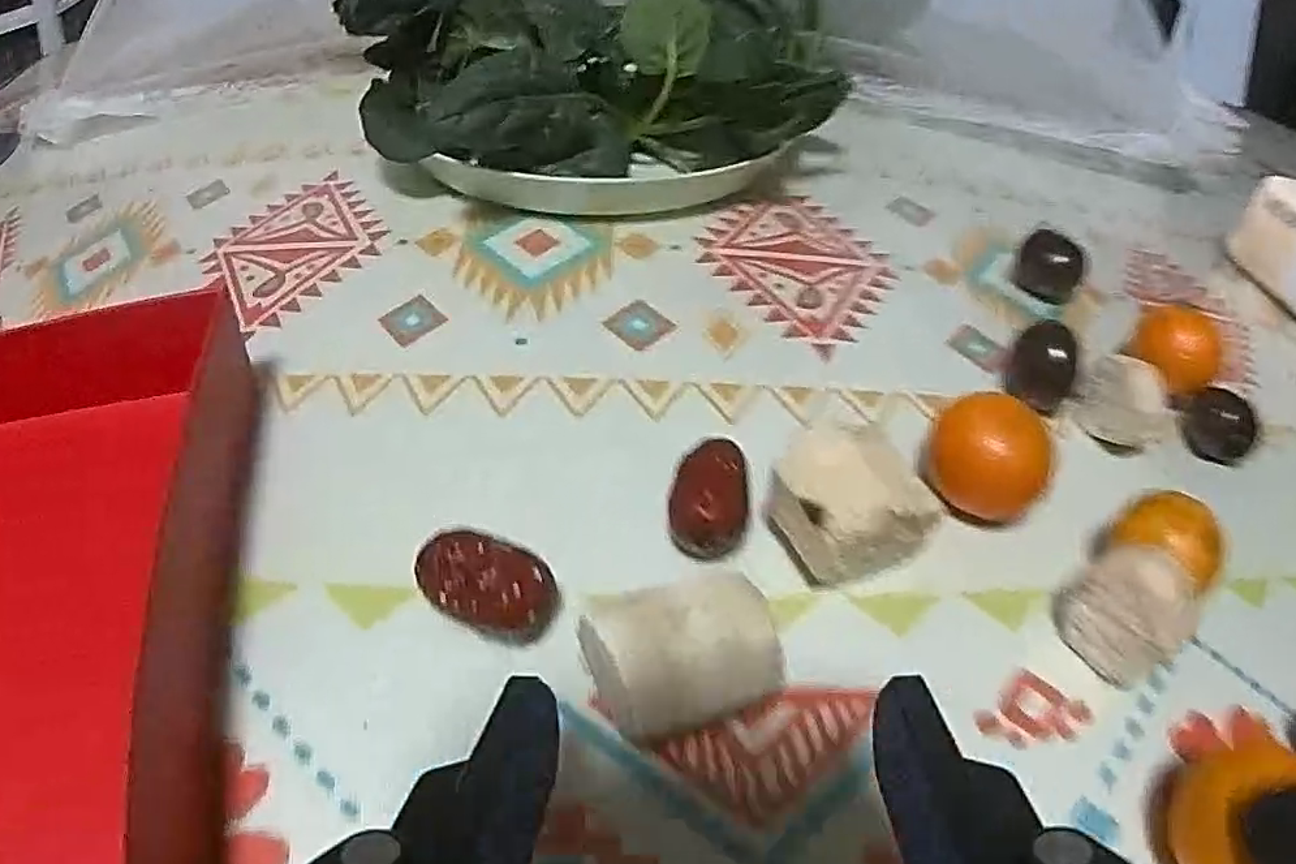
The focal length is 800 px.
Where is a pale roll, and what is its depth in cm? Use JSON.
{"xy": [679, 648], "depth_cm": 14.3}
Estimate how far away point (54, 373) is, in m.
0.17
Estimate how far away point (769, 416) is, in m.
0.23
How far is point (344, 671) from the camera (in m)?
0.16
